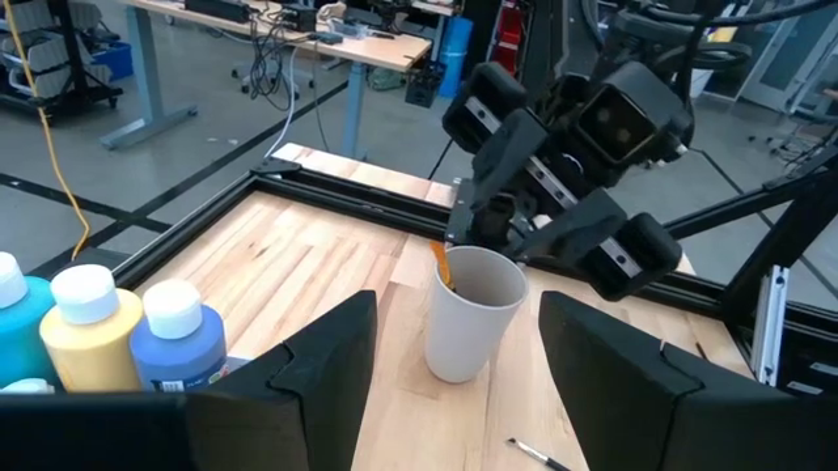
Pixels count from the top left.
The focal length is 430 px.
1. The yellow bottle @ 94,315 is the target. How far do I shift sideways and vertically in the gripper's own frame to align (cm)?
left by 19.3 centimeters, down by 6.5 centimeters
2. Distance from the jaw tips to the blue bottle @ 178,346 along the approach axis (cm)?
10.6 centimeters
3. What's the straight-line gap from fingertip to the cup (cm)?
23.7 centimeters
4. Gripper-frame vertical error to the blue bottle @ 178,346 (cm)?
down by 8.2 centimeters
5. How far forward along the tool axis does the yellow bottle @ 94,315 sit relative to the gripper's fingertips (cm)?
10.8 centimeters
